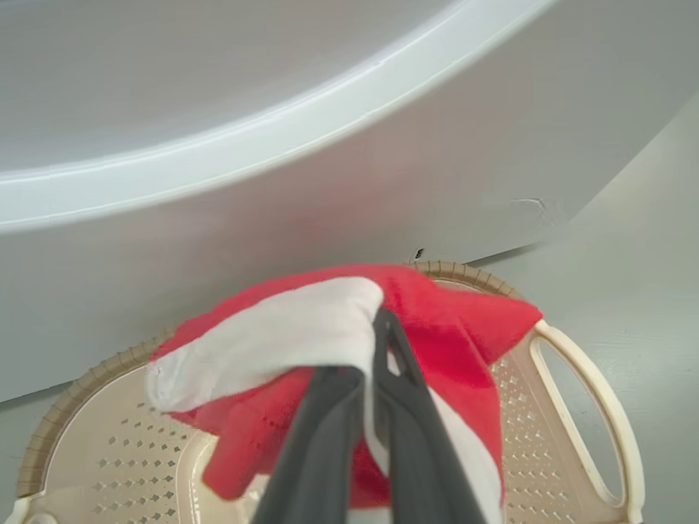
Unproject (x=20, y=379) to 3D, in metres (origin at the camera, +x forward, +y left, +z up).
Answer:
(0.273, 0.213, -0.076)

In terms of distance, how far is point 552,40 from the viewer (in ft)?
0.469

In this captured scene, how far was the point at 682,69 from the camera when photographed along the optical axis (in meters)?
0.184

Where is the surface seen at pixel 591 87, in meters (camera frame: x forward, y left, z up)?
(0.174, -0.105, 0.076)

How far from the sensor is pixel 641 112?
0.679ft

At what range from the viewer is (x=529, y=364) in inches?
9.13

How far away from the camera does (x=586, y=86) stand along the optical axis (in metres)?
0.172

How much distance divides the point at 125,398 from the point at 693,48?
0.332 metres

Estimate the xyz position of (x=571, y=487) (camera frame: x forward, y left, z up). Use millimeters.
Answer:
(216, -124, -126)

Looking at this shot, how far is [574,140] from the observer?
0.694ft

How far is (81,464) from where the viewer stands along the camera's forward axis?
22.1 cm

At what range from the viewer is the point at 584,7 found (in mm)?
133

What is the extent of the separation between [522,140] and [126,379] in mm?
235

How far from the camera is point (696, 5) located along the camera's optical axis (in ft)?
0.487
